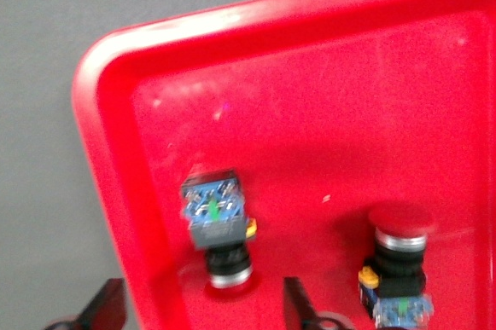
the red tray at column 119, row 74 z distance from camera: 7.3 inches
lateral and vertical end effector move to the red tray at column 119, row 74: 1.9 inches to the left / 4.7 inches up
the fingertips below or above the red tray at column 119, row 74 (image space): below
